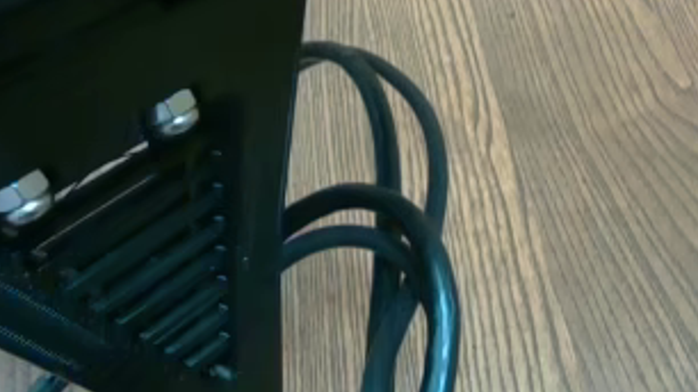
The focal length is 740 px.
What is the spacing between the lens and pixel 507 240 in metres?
0.37

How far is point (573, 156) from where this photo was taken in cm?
40.4

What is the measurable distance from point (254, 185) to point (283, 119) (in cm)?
1.0

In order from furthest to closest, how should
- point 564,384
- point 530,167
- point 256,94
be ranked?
point 530,167 > point 564,384 > point 256,94

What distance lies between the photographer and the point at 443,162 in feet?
1.27

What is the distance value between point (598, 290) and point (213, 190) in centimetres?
28.7

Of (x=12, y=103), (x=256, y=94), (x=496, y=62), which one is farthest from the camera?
(x=496, y=62)

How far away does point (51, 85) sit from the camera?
0.08 meters

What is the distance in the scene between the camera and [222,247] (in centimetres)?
11.2

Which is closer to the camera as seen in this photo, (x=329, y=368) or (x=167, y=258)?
(x=167, y=258)

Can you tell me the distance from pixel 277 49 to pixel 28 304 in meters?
0.04

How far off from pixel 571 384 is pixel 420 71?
20.5 cm

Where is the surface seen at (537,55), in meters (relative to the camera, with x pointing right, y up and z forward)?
(0.116, 0.086, 0.451)

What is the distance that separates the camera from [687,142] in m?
0.41

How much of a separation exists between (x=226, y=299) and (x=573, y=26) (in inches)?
15.98

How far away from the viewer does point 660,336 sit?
0.34 meters

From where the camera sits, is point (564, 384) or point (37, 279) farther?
point (564, 384)

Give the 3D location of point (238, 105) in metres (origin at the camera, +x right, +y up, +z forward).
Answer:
(-0.015, 0.012, 0.101)

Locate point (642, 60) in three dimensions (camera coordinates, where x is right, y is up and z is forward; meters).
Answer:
(0.182, 0.084, 0.450)

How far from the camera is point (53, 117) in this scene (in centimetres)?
8.4

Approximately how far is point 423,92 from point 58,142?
1.171 ft

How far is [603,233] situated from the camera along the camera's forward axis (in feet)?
1.23
